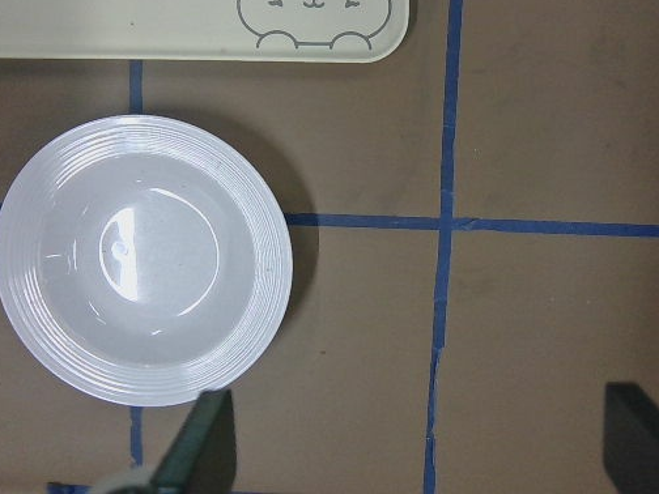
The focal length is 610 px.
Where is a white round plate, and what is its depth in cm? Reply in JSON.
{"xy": [141, 255], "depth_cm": 47.9}
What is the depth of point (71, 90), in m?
0.470
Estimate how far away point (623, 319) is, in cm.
49.2
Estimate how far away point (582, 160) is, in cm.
47.6
